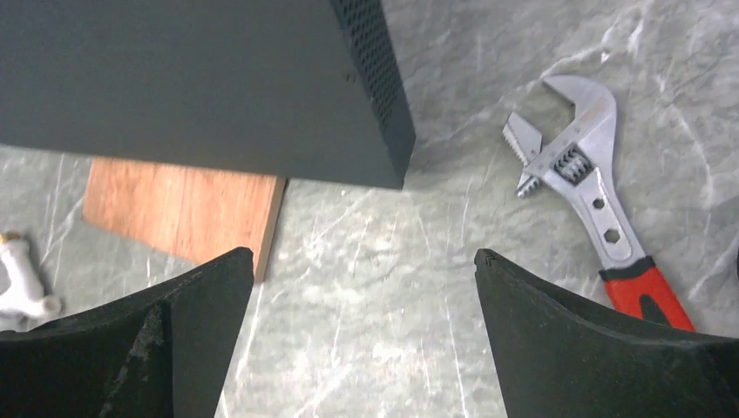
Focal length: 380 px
<question>Tell me the distance from the camera to the point at [229, 65]. Answer in a sentence.</question>
<answer>From the look of it, the point at [229, 65] is 7.0 in from the camera.</answer>
<question>Tell me the distance from the camera to the point at [224, 40]. Answer in a sentence.</question>
<answer>From the look of it, the point at [224, 40] is 6.4 in from the camera.</answer>
<question>Tell me the distance from the camera to the adjustable wrench at [583, 165]. Answer in a sentence.</question>
<answer>From the look of it, the adjustable wrench at [583, 165] is 9.1 in from the camera.</answer>
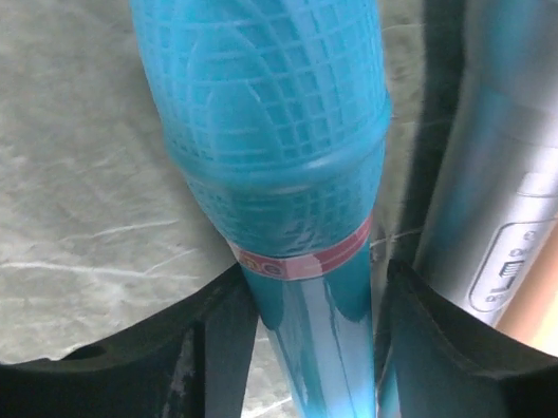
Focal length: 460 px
<question>Tell me the distance from the camera to the point at [69, 224]. Answer in a sentence.</question>
<answer>From the look of it, the point at [69, 224] is 5.2 in from the camera.</answer>
<question>Tell me the distance from the camera to the silver microphone at [517, 167]. Answer in a sentence.</question>
<answer>From the look of it, the silver microphone at [517, 167] is 3.8 in from the camera.</answer>
<question>Tell me the distance from the camera to the point at [315, 118]. Answer in a sentence.</question>
<answer>From the look of it, the point at [315, 118] is 3.0 in from the camera.</answer>
